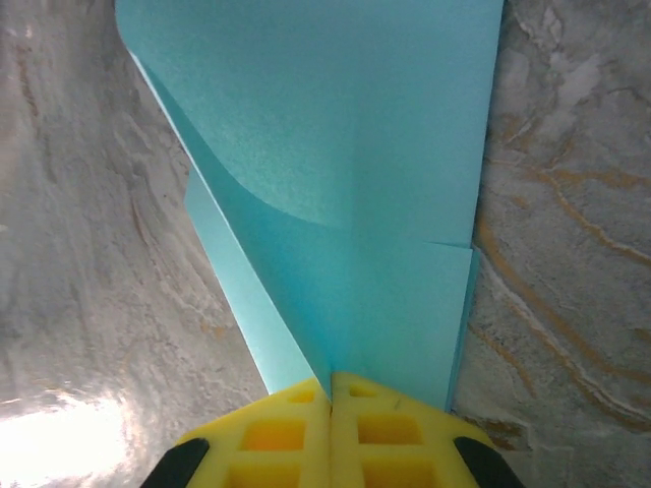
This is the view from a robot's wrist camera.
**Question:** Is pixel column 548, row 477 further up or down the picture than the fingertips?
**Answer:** Pixel column 548, row 477 is further down in the picture.

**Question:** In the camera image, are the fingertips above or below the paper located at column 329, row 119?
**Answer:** In the camera image, the fingertips are below the paper located at column 329, row 119.

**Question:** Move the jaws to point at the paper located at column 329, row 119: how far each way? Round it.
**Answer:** Slide 0 cm left and 6 cm up.

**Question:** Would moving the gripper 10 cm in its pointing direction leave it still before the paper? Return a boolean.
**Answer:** false

